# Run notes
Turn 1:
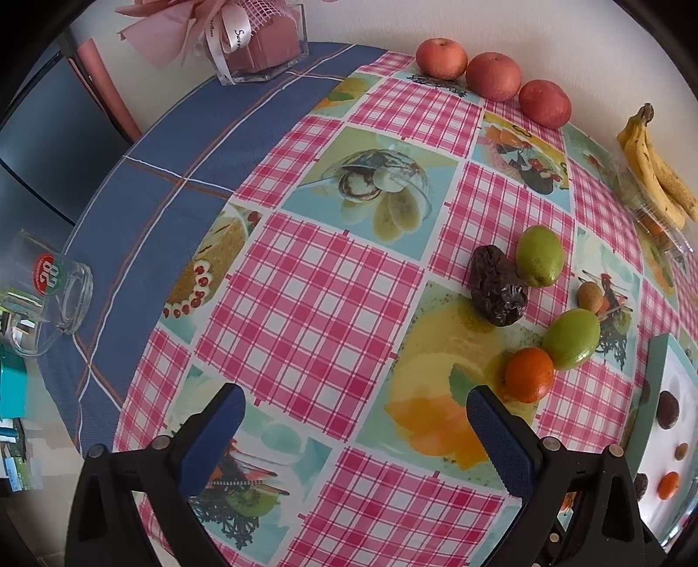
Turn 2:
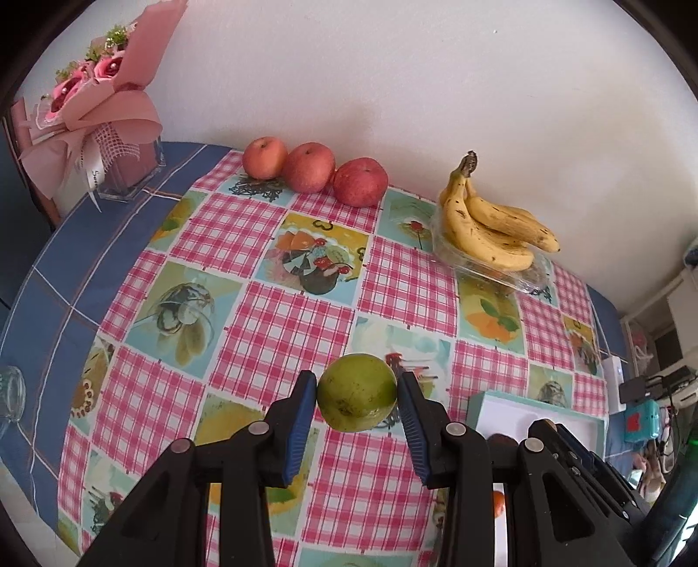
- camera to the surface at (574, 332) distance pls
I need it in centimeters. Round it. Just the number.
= 37
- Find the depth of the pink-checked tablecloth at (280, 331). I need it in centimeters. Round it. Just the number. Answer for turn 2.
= 27
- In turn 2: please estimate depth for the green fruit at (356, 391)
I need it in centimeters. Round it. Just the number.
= 11
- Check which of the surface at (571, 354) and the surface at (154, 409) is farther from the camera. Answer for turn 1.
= surface at (154, 409)
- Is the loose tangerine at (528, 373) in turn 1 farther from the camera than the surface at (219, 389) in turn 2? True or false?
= false
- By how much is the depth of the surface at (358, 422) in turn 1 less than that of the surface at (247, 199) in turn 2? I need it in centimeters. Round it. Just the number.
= 19
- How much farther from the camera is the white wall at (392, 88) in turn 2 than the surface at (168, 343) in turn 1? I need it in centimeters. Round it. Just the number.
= 12
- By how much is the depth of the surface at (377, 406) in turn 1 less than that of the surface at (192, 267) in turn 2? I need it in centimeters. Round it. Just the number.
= 12
